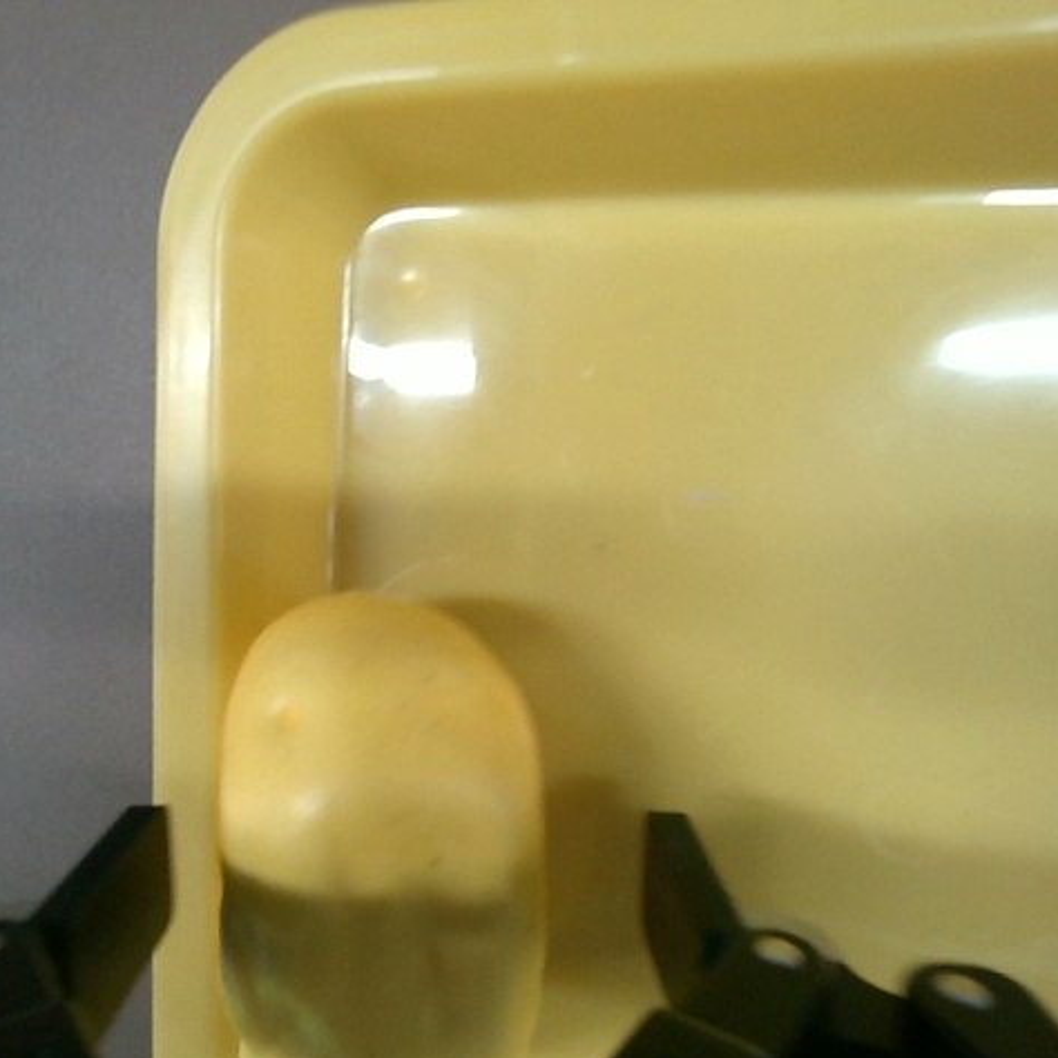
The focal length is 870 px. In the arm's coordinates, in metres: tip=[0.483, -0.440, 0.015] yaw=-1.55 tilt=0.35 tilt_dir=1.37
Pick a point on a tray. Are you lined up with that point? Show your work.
Tray: pixel (710, 344)
Where the gripper would land: (407, 872)
Offset right in the image ~ 0.056 m
Offset up in the image ~ 0.099 m
Image right, in the arm's axes = (cos(yaw), sin(yaw)) = (cos(-1.55), sin(-1.55)) = (0.021, -1.000)
Image up, in the arm's axes = (-sin(yaw), cos(yaw)) = (1.000, 0.021)
Move = offset right * image right + offset up * image up = 0.056 * (0.021, -1.000) + 0.099 * (1.000, 0.021) = (0.100, -0.054) m
Goal = tip + move = (0.483, -0.440) + (0.100, -0.054) = (0.583, -0.494) m
Distance to move = sqrt(0.100**2 + (-0.054)**2) = 0.114 m
Lined up (within 0.02 m)? 0.114 >= 0.02, so no
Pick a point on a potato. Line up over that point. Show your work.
Potato: pixel (378, 802)
Where the gripper would land: (407, 872)
Offset right in the image ~ 0.002 m
Offset up in the image ~ 0.019 m
Image right, in the arm's axes = (cos(yaw), sin(yaw)) = (cos(-1.55), sin(-1.55)) = (0.021, -1.000)
Image up, in the arm's axes = (-sin(yaw), cos(yaw)) = (1.000, 0.021)
Move = offset right * image right + offset up * image up = 0.002 * (0.021, -1.000) + 0.019 * (1.000, 0.021) = (0.019, -0.002) m
Goal = tip + move = (0.483, -0.440) + (0.019, -0.002) = (0.502, -0.442) m
Distance to move = sqrt(0.019**2 + (-0.002)**2) = 0.019 m
Lined up already (within 0.02 m)? 0.019 < 0.02, so yes
